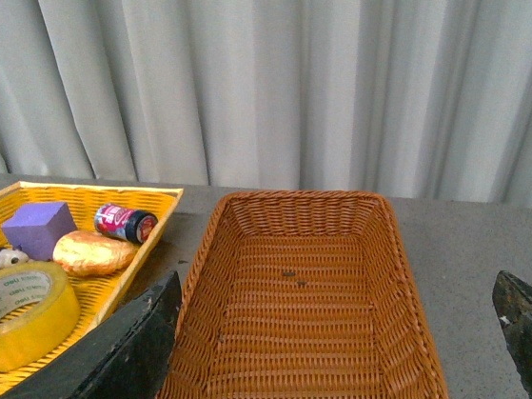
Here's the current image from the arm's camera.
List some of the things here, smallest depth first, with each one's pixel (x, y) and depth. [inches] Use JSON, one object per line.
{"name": "bread roll", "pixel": [81, 253], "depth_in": 18.6}
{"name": "purple box", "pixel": [35, 229], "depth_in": 19.6}
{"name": "dark red can", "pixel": [111, 220], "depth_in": 21.1}

